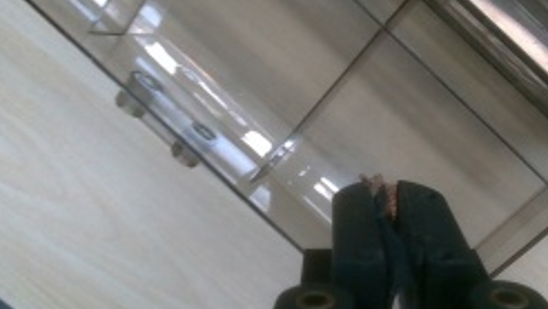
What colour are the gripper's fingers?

Black

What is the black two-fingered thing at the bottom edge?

A robot gripper

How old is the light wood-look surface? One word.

Unknown

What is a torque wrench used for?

It tightens bolts or nuts to a set torque.

How far apart are the spot located at (237,45) and the spot at pixel (76,143) in real space, point to point, in mm? Leave out the unit.

82

